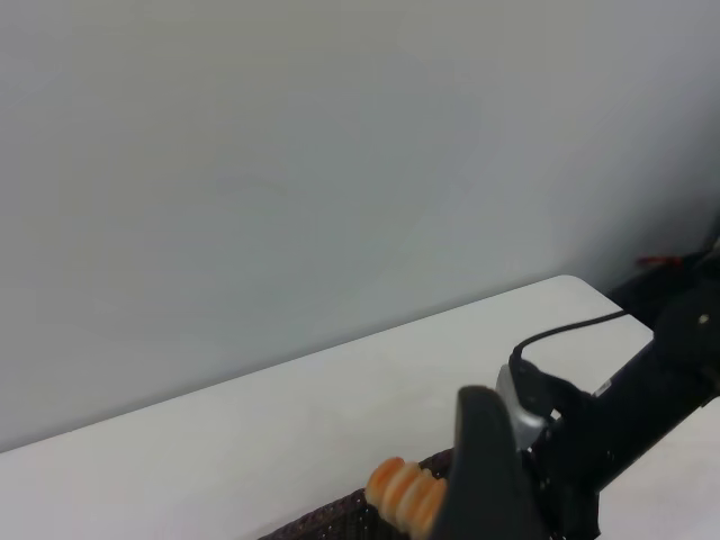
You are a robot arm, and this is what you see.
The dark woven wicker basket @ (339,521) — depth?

63.7 centimeters

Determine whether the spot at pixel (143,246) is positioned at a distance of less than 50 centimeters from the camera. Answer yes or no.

no

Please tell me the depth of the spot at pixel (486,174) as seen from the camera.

83.8 centimeters

